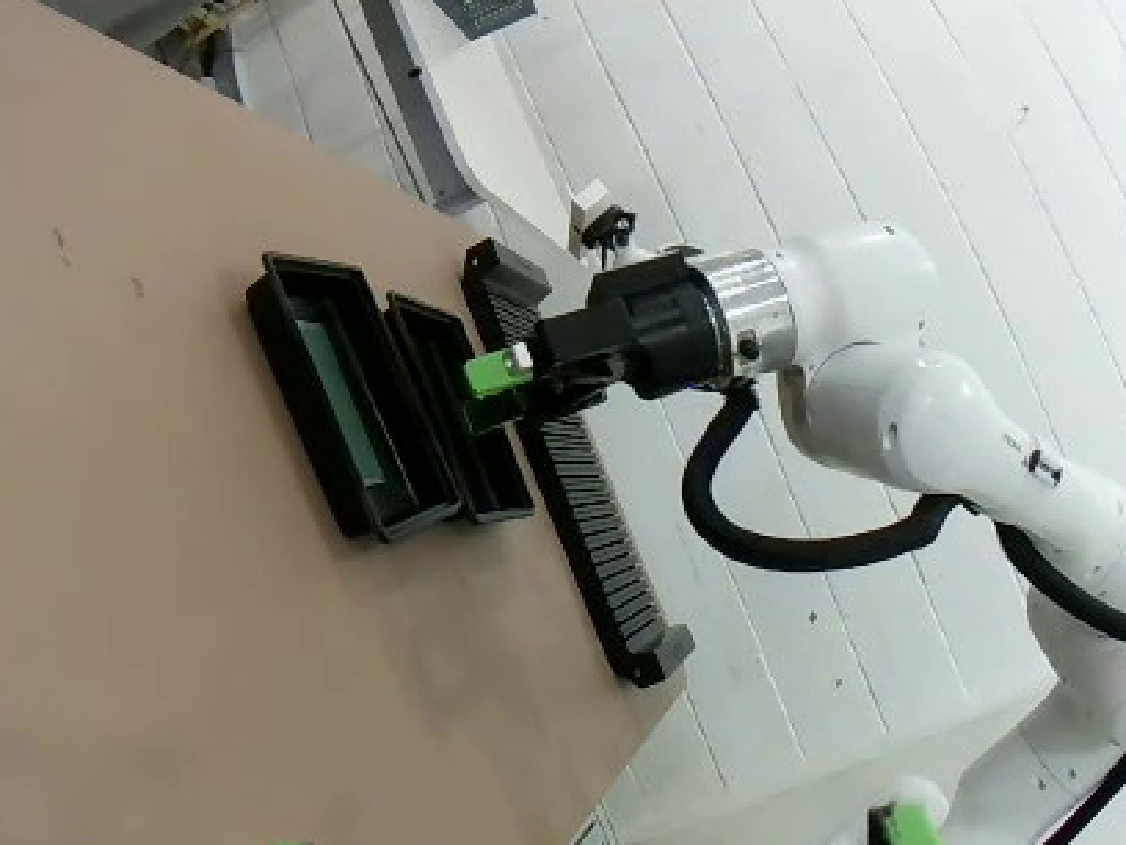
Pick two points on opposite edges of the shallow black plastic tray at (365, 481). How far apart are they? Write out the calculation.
Real size ≈ 19.1 cm
Edge pixels: (294, 258), (408, 534)
Apparent size = √((408 - 294)² + (534 - 258)²) = 299 px
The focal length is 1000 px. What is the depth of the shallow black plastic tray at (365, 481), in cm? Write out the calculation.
Distance = focal length × real size / apparent size = 1000 × 19.1 / 299 = 63.9 cm
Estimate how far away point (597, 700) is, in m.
0.896
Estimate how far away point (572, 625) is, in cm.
90.9
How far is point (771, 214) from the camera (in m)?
2.116
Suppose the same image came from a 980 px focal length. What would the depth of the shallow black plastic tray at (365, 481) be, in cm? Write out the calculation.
Distance = focal length × real size / apparent size = 980 × 19.1 / 299 = 62.6 cm
